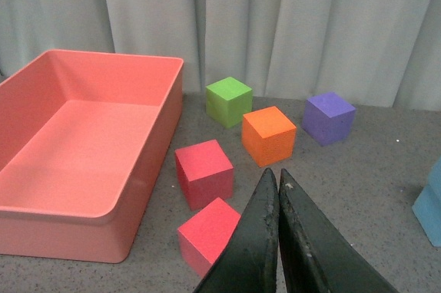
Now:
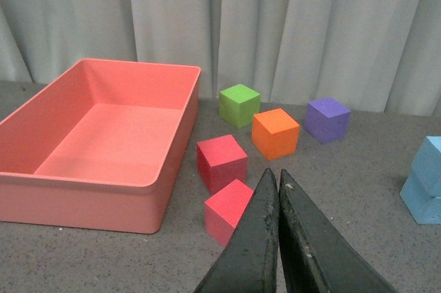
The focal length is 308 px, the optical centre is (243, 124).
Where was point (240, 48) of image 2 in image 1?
[229, 36]
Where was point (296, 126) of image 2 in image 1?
[292, 128]
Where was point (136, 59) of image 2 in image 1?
[113, 48]
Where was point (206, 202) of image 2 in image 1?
[180, 228]
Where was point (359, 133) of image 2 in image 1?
[365, 133]
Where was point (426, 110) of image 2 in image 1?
[440, 105]
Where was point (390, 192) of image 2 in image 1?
[401, 206]
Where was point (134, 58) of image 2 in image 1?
[111, 47]
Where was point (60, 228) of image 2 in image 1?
[9, 258]
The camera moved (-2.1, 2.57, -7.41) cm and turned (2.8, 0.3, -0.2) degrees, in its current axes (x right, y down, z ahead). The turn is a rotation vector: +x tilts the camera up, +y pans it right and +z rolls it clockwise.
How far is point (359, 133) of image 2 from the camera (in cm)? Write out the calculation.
In image 1: (365, 133)
Lens distortion: small
Without the rotation = (365, 133) rotated by (-2.8, -0.3, 0.2) degrees = (363, 148)
Disparity in y = 148 - 133 = 15 px
Pixels from centre = 148 - 124 = 24 px
Depth = (focal length * move down - pixels from centre * move ahead) / disparity = (308 * 2.57 - 24 * (-7.41)) / 15 = (791.56 - (-177.84)) / 15 = 969.4 / 15 = 64.6 cm
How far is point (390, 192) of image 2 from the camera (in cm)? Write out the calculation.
In image 1: (401, 206)
Lens distortion: small
Without the rotation = (401, 206) rotated by (-2.8, -0.3, 0.2) degrees = (401, 223)
Disparity in y = 223 - 192 = 31 px
Pixels from centre = 223 - 124 = 99 px
Depth = (focal length * move down - pixels from centre * move ahead) / disparity = (308 * 2.57 - 99 * (-7.41)) / 31 = (791.56 - (-733.59)) / 31 = 1525.15 / 31 = 49.2 cm
